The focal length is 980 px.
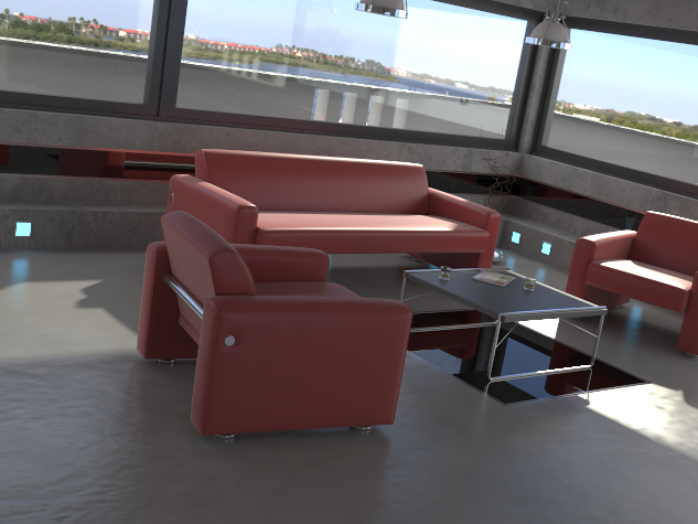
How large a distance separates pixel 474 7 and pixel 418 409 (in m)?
5.57

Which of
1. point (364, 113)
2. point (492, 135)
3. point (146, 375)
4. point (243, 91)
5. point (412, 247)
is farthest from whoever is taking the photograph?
point (492, 135)

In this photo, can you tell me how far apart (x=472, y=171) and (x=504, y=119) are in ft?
2.46

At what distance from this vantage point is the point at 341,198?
26.7 ft

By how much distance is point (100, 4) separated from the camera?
7.60 metres

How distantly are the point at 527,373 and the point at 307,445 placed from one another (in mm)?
2055

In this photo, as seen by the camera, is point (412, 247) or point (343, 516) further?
point (412, 247)

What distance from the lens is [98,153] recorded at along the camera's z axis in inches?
305

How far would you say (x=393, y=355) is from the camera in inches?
190

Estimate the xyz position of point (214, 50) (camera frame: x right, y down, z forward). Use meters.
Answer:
(-1.12, -1.76, 8.25)

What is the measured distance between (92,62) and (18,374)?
11.3 ft

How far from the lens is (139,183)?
316 inches

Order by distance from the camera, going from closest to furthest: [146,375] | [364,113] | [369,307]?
[369,307] < [146,375] < [364,113]

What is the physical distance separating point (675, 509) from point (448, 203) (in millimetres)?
4381

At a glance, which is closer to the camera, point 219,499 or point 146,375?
point 219,499

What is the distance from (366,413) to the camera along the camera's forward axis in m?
4.86

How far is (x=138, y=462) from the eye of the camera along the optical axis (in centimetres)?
424

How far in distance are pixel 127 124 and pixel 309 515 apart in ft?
15.2

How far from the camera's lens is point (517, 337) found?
7.05 meters

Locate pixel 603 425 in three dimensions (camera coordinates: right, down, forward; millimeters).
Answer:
(1462, 937, 5535)

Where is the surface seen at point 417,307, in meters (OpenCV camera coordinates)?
(0.52, 0.34, 7.41)

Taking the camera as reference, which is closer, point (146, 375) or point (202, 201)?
point (146, 375)

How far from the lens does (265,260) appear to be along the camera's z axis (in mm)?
5496
